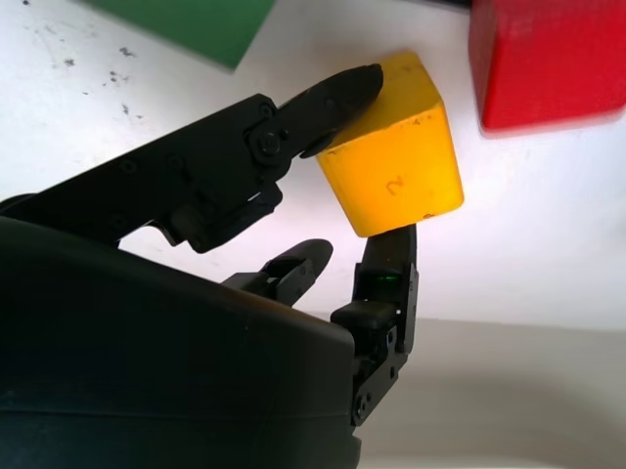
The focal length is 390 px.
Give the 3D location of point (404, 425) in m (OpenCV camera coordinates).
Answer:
(0.175, 0.401, 0.806)

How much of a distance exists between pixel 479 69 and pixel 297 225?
22.2cm

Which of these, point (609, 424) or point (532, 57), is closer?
point (532, 57)

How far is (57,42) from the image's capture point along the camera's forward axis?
16.5 centimetres

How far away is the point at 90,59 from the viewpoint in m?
0.17

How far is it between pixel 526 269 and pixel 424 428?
1.734ft

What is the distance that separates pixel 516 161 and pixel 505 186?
0.106ft

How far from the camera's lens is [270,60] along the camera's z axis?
0.562ft

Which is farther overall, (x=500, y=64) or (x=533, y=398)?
(x=533, y=398)

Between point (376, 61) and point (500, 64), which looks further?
point (376, 61)

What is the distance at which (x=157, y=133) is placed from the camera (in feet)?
0.73

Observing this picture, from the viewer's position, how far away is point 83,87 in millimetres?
189

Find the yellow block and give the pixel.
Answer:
(395, 156)

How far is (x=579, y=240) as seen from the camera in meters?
0.35

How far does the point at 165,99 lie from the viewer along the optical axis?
0.20 m

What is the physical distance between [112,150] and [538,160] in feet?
0.88

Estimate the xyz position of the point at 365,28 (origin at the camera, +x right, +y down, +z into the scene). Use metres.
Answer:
(0.018, -0.084, 0.155)

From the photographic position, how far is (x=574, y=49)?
10.5 cm
